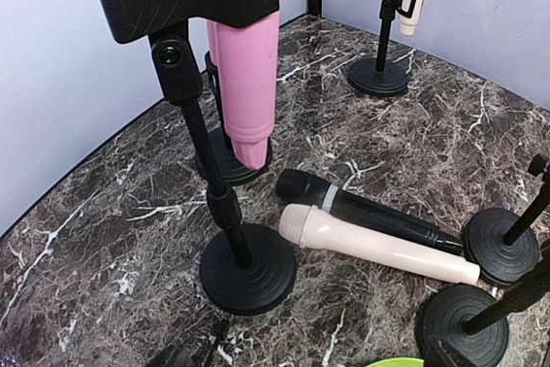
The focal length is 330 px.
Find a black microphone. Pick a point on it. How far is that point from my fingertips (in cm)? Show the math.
Where the fingertips would meet: pixel (307, 363), depth ≈ 9.2 cm
Black microphone: pixel (302, 187), depth ≈ 38.7 cm
Ahead = object depth − fingertip depth = 38.7 − 9.2 = 29.5 cm
Right of the fingertips ≈ 0.1 cm
Down from the fingertips ≈ -5.3 cm
Total distance = √(ahead² + right² + down²) = √(29.5² + 0.1² + (-5.3)²) = 30.0 cm
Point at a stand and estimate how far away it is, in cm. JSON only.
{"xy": [379, 78], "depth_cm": 56.2}
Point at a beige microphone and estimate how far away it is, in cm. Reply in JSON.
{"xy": [310, 228], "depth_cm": 34.7}
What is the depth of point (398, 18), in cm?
72.2
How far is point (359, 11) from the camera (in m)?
0.766
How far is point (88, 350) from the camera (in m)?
0.298
